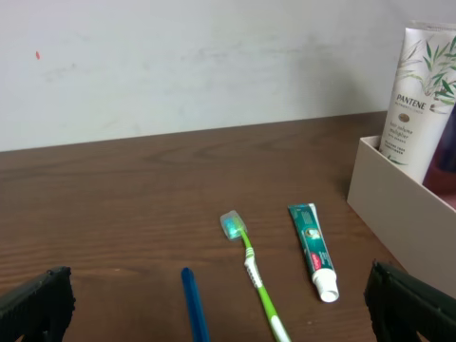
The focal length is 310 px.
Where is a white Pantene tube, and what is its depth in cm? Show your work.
Position in the image: (442, 46)
Edges: (390, 160), (449, 25)
Apparent size = sqrt((449 - 390)**2 + (160 - 25)**2) = 147 px
True size ~ 13.0 cm
Depth = focal length * true size / apparent size = 310 * 13.0 / 147 = 27.4 cm
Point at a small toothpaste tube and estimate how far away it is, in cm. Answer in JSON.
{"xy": [302, 212], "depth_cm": 36.7}
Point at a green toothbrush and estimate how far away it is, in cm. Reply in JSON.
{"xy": [233, 224], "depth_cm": 36.3}
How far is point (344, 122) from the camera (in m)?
0.63
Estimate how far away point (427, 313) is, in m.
0.07
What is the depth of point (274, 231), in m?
0.36
